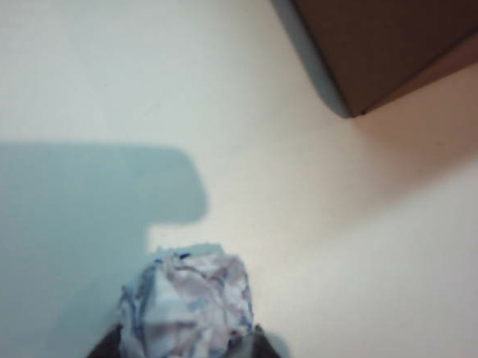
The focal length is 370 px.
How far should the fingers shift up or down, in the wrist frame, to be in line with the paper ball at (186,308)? up by 7 millimeters
